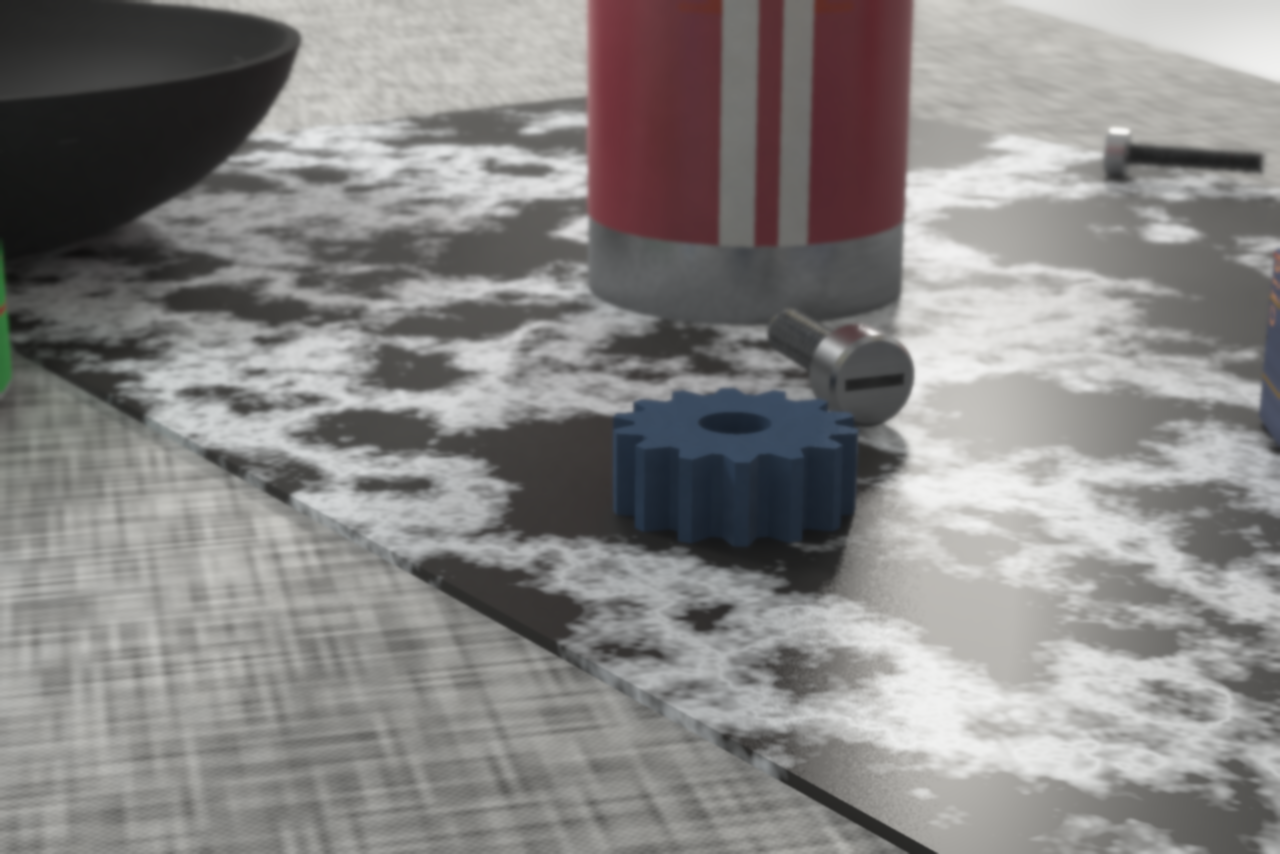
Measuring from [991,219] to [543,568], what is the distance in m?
0.234

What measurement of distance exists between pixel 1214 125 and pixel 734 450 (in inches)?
14.44

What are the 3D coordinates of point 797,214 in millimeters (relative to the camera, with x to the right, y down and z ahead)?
(29, -39, 402)

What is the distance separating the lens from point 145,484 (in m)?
0.327

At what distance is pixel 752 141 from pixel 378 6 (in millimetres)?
506

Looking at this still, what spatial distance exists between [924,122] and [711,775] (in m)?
0.403

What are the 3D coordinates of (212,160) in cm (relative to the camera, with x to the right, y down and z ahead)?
(-8.9, -5.5, 45.5)

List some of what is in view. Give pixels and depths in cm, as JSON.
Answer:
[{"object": "bolt", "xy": [847, 365], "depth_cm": 34.4}]

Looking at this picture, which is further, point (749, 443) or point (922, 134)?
point (922, 134)

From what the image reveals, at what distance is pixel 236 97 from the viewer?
442 mm

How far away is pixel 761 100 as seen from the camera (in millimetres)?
394

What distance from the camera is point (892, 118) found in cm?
41.0

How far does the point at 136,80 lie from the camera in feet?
1.744

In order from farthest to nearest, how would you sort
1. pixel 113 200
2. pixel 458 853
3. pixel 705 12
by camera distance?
1. pixel 113 200
2. pixel 705 12
3. pixel 458 853

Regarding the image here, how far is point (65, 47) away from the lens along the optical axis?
540 millimetres

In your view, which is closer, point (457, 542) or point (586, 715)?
point (586, 715)

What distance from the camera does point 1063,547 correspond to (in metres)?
0.299

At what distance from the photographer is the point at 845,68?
397 millimetres
